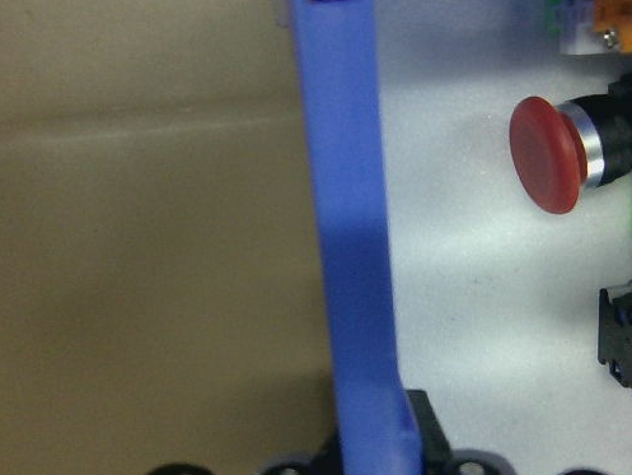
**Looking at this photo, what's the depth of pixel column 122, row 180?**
256 mm

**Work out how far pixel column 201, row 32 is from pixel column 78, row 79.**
54 mm

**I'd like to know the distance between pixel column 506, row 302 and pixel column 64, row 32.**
207 mm

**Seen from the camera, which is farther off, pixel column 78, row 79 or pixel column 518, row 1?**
Pixel column 78, row 79

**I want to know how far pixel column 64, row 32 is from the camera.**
238 mm

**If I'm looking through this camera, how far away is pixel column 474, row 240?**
222 mm

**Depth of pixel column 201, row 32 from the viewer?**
239 mm

